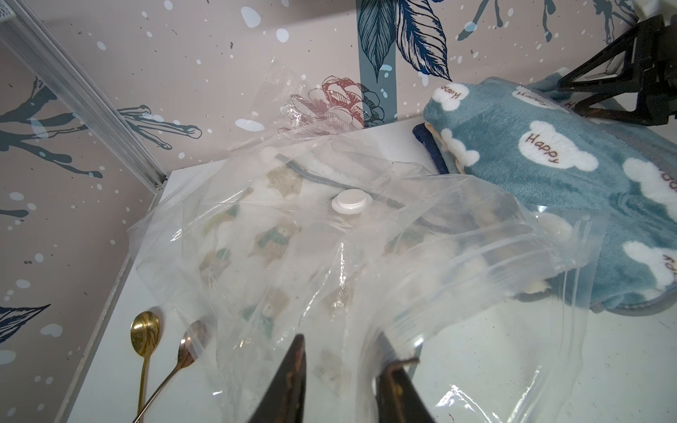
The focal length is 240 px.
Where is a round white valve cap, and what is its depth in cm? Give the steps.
Position in the image: (351, 201)
Edges: (331, 201), (371, 201)
Span in the image = 371 − 331 = 40 px
True span ≈ 6.3 cm
Distance = focal length × true span ÷ span in the image = 240 × 6.3 ÷ 40 = 37.8 cm
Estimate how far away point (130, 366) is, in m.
0.32
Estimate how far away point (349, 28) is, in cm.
48.4
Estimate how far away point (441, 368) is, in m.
0.28
